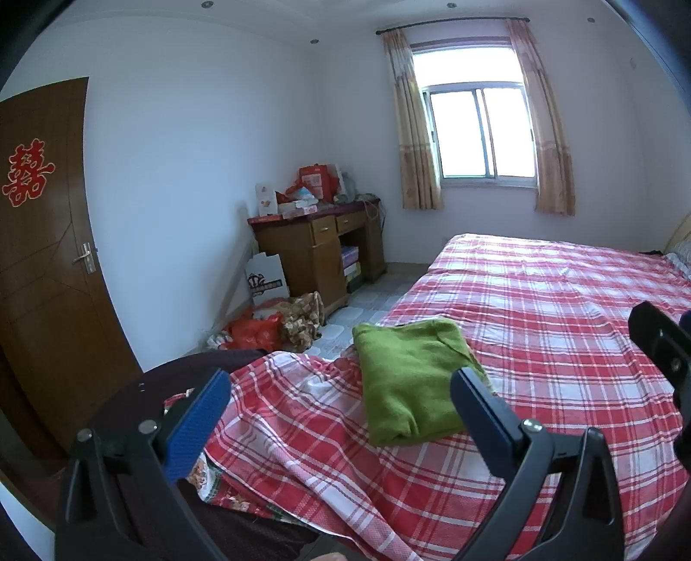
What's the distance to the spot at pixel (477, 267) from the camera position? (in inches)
36.1 in.
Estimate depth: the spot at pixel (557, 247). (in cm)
104.1 cm.
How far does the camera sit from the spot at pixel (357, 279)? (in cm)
234.6 cm.
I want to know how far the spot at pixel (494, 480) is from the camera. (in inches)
9.0 in.
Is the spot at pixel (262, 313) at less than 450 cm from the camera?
Yes.
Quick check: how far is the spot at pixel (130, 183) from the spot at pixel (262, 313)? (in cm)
125.4 cm.
